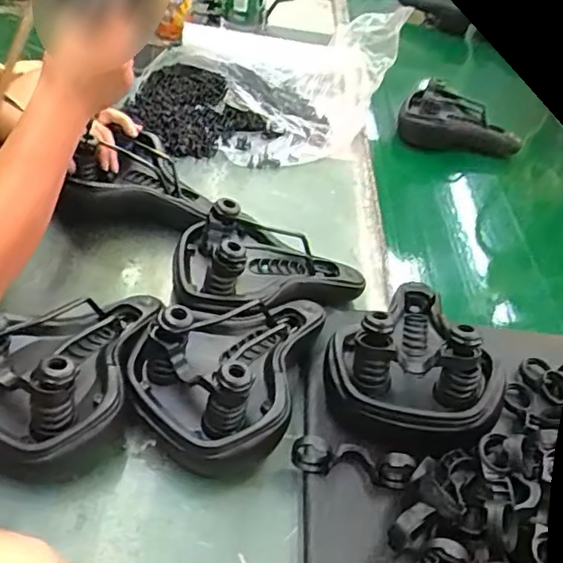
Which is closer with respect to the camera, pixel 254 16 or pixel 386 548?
pixel 386 548

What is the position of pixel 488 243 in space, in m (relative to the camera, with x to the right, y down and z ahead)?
(0.545, -0.099, 1.592)

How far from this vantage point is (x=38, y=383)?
0.542 metres

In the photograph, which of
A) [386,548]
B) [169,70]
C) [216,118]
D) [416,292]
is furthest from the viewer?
[169,70]

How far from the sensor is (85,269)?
814 millimetres

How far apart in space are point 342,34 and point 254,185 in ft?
1.520

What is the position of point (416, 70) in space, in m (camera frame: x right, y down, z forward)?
(0.416, -0.647, 1.856)

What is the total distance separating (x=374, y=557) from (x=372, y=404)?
14.4cm

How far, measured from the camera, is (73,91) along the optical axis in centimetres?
77.3

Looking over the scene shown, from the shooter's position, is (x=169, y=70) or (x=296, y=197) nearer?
(x=296, y=197)

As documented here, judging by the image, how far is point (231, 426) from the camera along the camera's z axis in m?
0.601

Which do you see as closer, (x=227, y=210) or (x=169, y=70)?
(x=227, y=210)

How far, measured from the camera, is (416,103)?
4.125ft

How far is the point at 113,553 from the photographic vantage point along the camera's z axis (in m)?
0.542

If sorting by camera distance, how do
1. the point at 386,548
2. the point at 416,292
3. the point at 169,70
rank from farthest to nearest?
the point at 169,70
the point at 416,292
the point at 386,548

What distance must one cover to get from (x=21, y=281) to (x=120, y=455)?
0.312 metres

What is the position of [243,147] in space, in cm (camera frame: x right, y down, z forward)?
(-7.0, -24.6, 110.5)

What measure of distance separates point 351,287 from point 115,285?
1.025 feet

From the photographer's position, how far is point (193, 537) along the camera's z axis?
1.857 feet

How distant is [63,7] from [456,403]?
617 mm

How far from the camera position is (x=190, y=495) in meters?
0.598

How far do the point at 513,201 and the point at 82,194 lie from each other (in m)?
1.067

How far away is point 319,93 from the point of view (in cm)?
129.5
